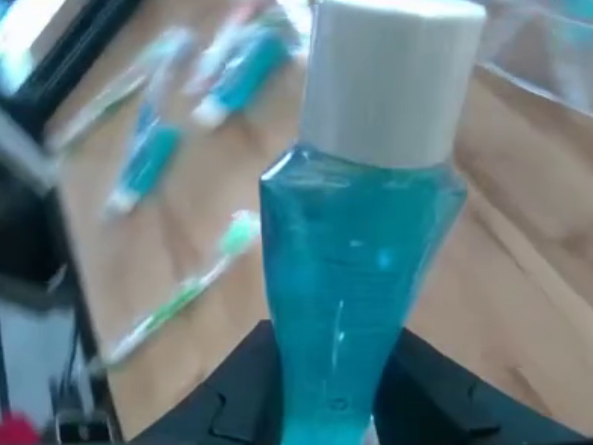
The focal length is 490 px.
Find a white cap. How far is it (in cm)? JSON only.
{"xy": [391, 84], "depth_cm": 6.1}
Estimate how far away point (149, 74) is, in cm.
49.7
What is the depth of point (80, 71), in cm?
58.8
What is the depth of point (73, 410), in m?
0.372
